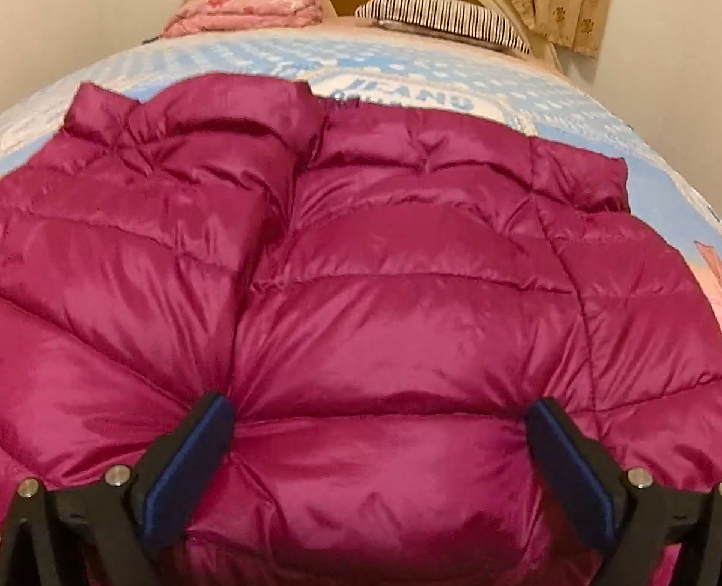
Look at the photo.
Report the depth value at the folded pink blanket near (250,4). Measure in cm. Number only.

96.8

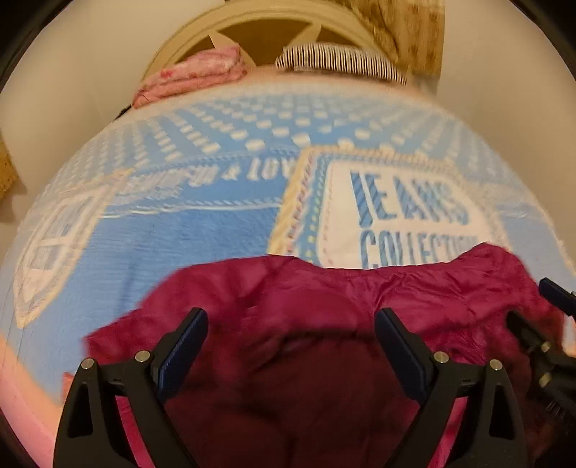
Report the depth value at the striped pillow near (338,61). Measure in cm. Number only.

74.8

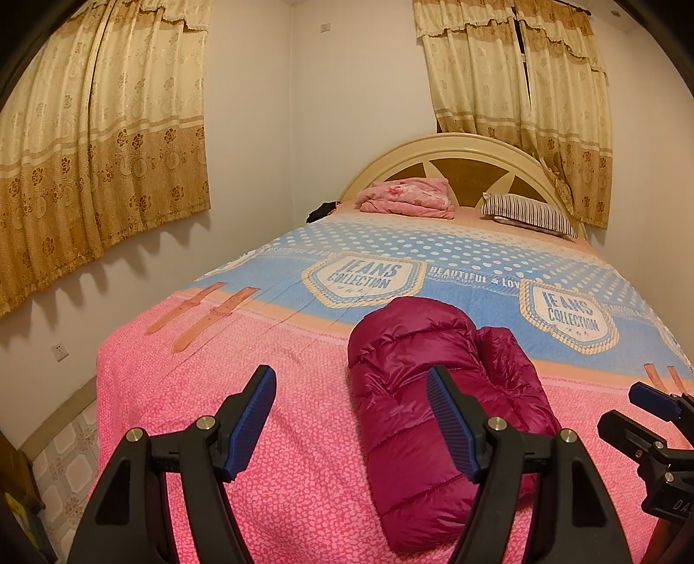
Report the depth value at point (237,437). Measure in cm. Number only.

6.9

